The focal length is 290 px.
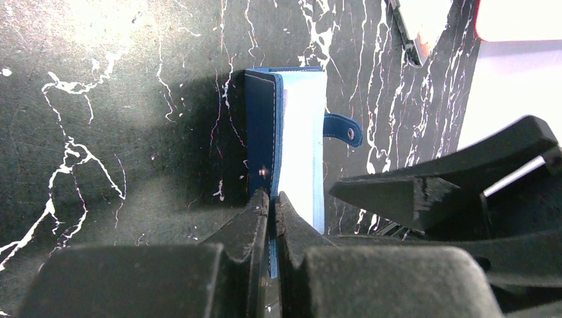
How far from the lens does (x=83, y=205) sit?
143 mm

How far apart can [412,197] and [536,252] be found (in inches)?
2.89

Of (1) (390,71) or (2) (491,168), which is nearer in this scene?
(2) (491,168)

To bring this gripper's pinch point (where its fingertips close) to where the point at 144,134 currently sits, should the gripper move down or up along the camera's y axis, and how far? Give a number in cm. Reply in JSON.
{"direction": "up", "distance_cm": 3.3}

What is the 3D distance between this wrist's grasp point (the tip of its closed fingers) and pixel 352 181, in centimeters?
6.7

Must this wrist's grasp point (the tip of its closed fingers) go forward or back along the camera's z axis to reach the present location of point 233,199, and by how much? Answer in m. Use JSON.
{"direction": "forward", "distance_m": 0.062}

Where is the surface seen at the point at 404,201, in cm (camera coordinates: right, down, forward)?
(8.5, 2.6, 18.9)

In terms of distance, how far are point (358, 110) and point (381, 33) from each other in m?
0.08

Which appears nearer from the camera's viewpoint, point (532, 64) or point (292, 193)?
point (292, 193)

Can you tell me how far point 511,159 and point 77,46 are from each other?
22.0 cm

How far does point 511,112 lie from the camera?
559 millimetres

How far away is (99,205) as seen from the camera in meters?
0.15

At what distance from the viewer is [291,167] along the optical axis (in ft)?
0.50

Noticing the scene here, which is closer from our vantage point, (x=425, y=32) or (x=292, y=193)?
(x=292, y=193)

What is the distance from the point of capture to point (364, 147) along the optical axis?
330 mm

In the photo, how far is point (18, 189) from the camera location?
0.12 meters

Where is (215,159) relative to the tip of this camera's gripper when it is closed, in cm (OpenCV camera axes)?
(-3.8, -1.9, 4.2)

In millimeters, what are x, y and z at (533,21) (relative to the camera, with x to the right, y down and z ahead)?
(366, -200, 403)

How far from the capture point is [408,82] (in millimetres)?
370

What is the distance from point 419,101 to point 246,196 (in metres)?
0.32

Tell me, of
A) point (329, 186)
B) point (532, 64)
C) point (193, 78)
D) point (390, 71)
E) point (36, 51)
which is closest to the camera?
point (36, 51)

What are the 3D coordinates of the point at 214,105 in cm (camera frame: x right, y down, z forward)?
(-3.9, -3.6, 18.1)

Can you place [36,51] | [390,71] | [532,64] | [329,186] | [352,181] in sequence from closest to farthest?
[36,51], [352,181], [329,186], [390,71], [532,64]

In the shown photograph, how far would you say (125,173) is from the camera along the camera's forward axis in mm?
153

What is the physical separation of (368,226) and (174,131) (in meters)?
0.31

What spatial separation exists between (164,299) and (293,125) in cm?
12.6

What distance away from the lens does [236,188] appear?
21.0 cm
